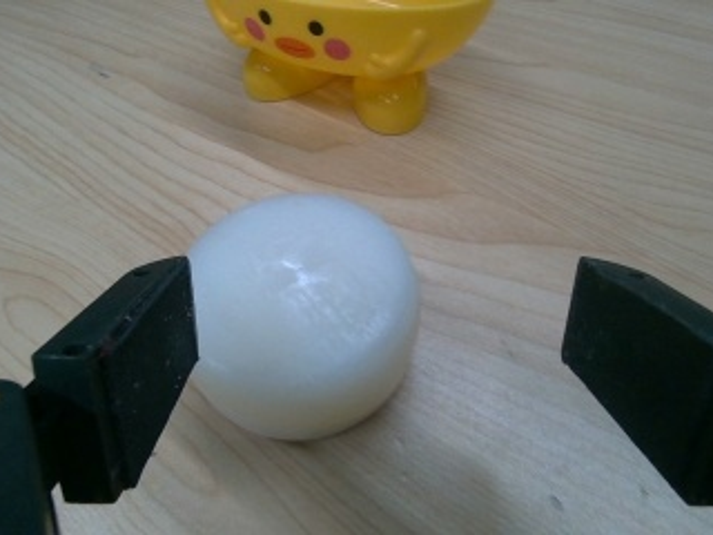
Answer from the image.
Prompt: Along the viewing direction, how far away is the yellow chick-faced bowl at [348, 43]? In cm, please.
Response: 16.9 cm or so.

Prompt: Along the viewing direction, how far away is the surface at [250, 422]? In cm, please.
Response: 11.8 cm or so.

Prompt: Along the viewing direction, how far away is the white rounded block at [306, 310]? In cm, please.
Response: 11.7 cm or so.

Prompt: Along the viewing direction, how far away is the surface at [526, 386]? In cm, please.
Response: 14.2 cm or so.

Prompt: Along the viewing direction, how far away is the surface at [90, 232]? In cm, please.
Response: 18.0 cm or so.

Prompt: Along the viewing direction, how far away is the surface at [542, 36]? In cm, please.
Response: 24.8 cm or so.

